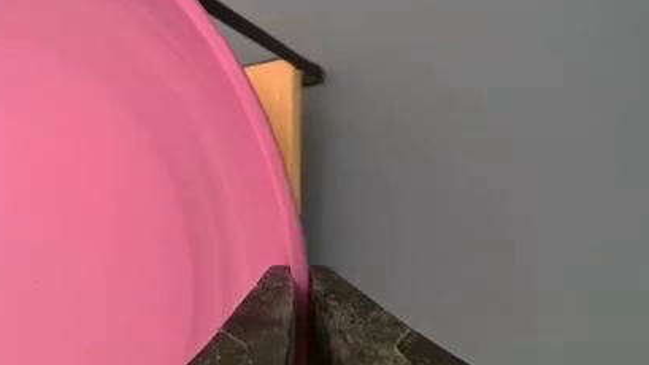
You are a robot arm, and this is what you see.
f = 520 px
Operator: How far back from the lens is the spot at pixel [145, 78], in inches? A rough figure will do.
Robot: Its depth is about 5 inches.
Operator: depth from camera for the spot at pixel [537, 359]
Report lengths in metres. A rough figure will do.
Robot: Maybe 0.31 metres.
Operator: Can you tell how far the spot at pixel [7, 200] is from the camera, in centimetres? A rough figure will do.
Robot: Close to 14 centimetres.
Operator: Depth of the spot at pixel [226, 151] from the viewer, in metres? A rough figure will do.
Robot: The spot at pixel [226, 151] sits about 0.11 metres away.
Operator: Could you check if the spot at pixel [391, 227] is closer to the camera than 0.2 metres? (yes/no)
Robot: No.
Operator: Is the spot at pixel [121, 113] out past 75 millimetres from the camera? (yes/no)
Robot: Yes.
